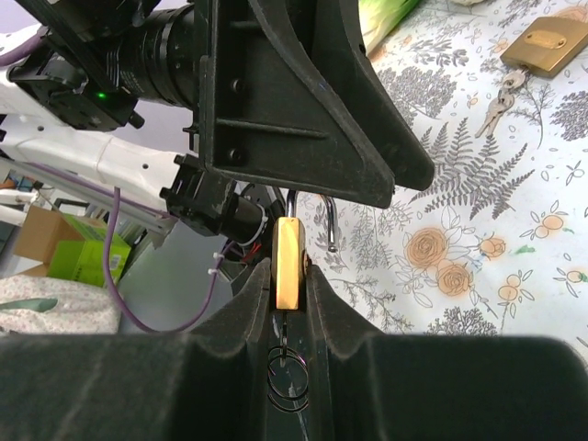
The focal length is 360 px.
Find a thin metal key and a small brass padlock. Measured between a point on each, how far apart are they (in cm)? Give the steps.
Thin metal key: pixel (501, 105), depth ≈ 33.2 cm
Small brass padlock: pixel (552, 41), depth ≈ 30.7 cm
Difference in the image plane ≈ 5.5 cm
Depth difference = 33.2 − 30.7 = 2.5 cm
Distance = √(difference in the image plane² + depth difference²) = √(5.5² + 2.5²) = 6.0 cm
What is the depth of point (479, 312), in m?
0.27
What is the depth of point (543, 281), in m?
0.25
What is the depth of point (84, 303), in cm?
73.5
